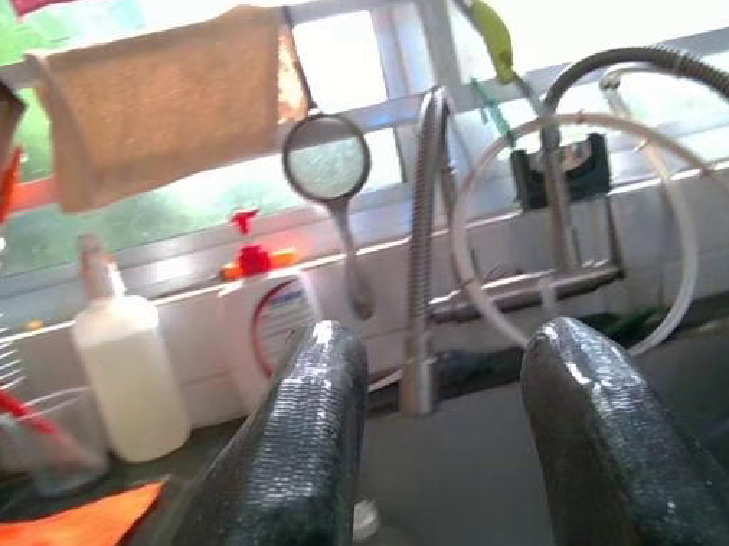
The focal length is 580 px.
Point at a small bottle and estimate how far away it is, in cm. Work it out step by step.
Position in the image: (120, 346)
Edge pixels: (90, 236), (153, 459)
Span in pixels = √((153 − 90)² + (459 − 236)²) = 232 px
Physical span ≈ 19.8 cm
Distance from the camera = focal length × physical span / span in pixels = 580 × 19.8 / 232 = 49.5 cm
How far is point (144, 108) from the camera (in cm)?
50.6
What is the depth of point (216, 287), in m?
0.551
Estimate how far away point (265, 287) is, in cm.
48.7
